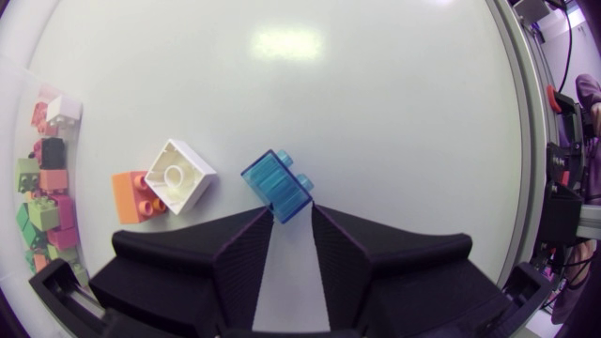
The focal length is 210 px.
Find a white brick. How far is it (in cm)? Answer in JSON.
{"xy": [178, 176], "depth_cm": 11.1}
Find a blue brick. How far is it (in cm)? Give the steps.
Position in the image: (277, 184)
Edge pixels: (258, 158), (301, 209)
Apparent size = √((301 − 258)² + (209 − 158)²) = 67 px
Physical size ≈ 3.1 cm
Depth = focal length × physical size / apparent size = 210 × 3.1 / 67 = 9.7 cm
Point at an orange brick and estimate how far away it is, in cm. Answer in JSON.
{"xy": [133, 195], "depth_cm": 9.8}
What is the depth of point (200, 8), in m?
0.137
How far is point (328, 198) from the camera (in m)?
0.129
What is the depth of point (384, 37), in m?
0.135
